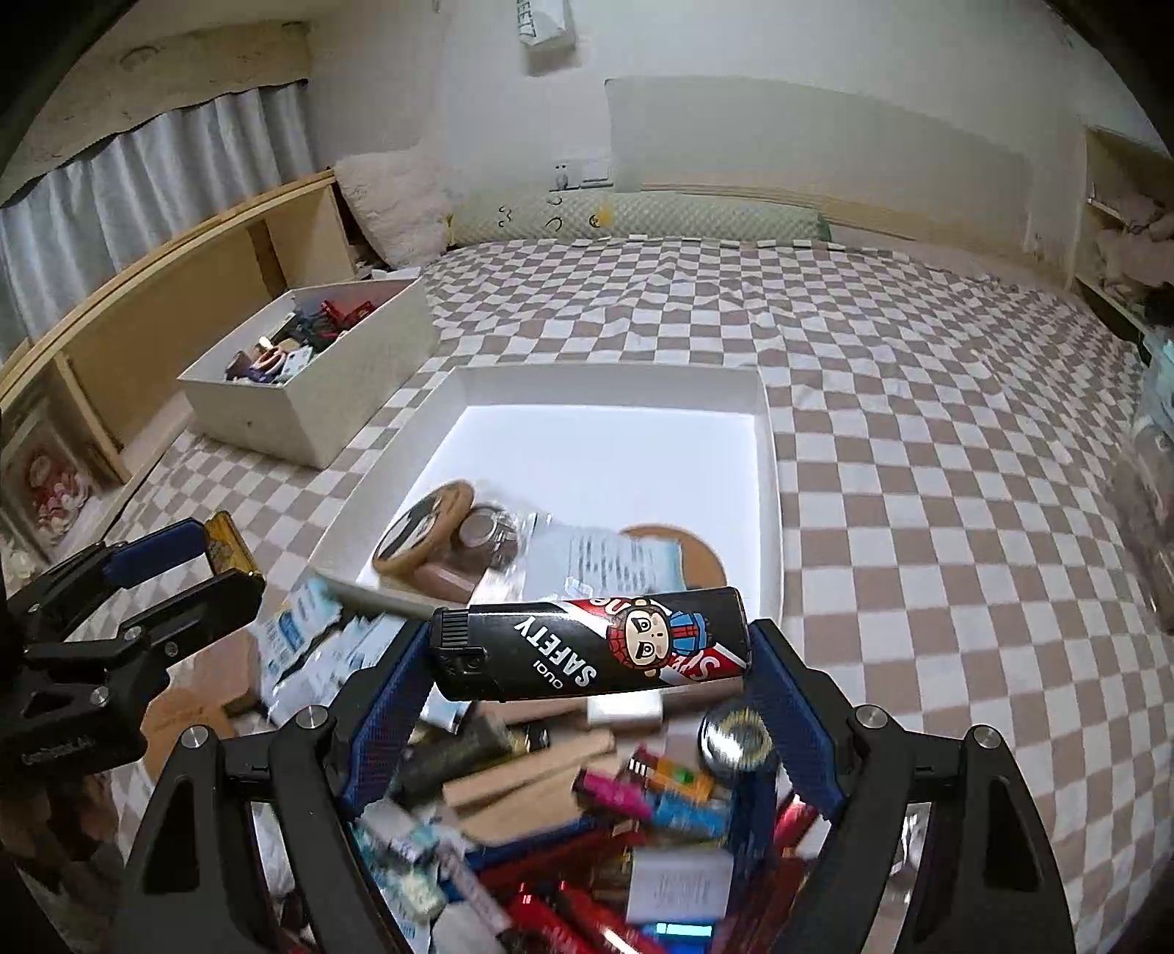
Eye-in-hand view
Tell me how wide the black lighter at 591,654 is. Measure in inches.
approx. 1 in
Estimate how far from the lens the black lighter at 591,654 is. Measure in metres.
approx. 0.10 m
